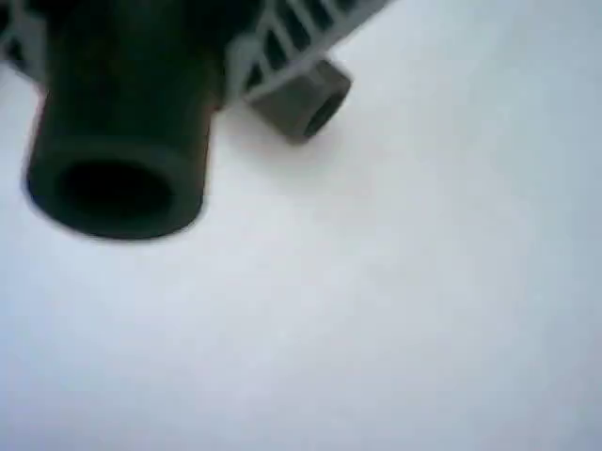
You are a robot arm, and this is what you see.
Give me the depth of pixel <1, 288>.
21.2 cm
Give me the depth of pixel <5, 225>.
20.1 cm
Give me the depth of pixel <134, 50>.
5.7 cm
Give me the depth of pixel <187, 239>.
20.7 cm
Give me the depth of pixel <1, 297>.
21.3 cm
